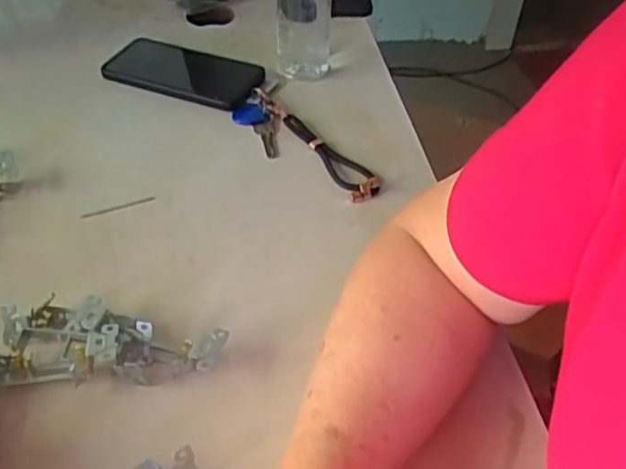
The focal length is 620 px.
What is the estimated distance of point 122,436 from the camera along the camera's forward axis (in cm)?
38.3

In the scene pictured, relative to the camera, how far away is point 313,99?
0.67m

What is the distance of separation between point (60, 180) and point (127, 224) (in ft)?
0.29

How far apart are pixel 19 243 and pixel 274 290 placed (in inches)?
8.27

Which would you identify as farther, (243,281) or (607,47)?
(243,281)

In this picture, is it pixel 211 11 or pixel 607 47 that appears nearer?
pixel 607 47

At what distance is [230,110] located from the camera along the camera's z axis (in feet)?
2.08

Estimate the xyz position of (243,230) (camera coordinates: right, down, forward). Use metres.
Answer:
(-0.057, -0.003, 0.510)

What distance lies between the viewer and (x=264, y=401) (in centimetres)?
41.1

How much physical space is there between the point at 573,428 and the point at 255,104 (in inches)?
18.39

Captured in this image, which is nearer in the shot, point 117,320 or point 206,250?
point 117,320

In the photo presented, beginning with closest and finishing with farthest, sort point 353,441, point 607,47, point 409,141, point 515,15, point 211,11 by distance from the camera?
1. point 607,47
2. point 353,441
3. point 409,141
4. point 211,11
5. point 515,15

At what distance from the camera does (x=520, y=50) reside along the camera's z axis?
2312 millimetres

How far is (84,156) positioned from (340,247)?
0.26 meters

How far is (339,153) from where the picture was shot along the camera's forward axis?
0.60 metres

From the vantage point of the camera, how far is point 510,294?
365mm

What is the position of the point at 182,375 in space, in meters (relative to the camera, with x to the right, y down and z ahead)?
(-0.087, 0.094, 0.418)

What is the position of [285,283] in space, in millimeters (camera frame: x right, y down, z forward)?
(-21, 38, 486)

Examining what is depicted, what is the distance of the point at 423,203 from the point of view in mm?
418

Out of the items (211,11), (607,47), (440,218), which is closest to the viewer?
(607,47)

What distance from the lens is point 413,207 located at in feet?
1.39

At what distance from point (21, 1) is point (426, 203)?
1.749 ft
